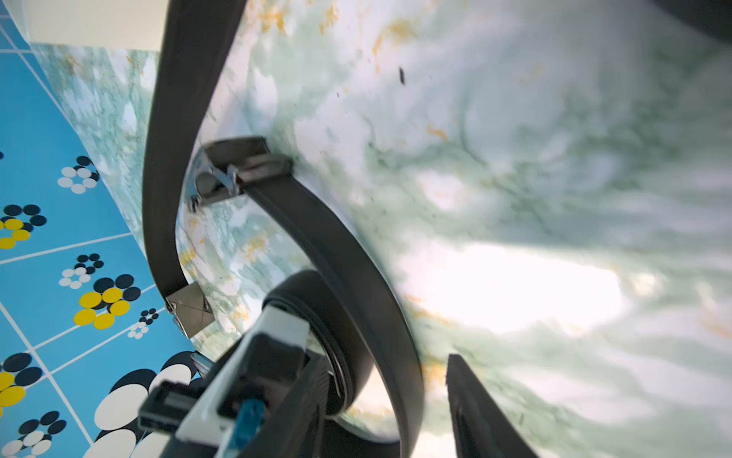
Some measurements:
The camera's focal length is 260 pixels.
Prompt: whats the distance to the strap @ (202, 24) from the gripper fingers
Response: 192 millimeters

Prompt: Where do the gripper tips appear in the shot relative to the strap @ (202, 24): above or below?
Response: below

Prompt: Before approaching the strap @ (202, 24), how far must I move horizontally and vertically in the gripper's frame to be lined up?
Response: left: 102 millimeters / up: 118 millimeters

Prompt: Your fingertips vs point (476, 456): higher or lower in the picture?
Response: higher

